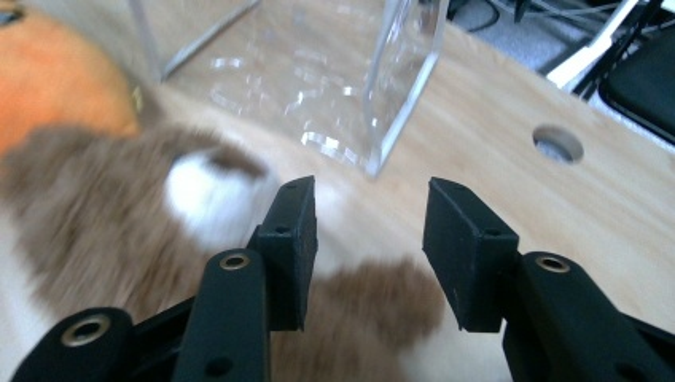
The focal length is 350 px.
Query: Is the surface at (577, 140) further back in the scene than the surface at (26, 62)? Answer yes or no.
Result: yes
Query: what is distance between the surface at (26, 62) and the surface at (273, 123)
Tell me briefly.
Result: Somewhere around 17.7 centimetres.
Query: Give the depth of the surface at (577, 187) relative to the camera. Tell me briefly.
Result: Somewhere near 30.9 centimetres.
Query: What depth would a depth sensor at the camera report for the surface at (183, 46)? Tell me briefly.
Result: Roughly 38.9 centimetres.
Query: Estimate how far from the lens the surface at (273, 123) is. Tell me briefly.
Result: Roughly 33.0 centimetres from the viewpoint.
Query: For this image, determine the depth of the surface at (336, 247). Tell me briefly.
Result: 26.3 centimetres, roughly.
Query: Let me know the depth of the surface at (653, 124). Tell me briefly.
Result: 65.0 centimetres from the camera.
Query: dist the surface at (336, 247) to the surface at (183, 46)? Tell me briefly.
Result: roughly 29.7 centimetres
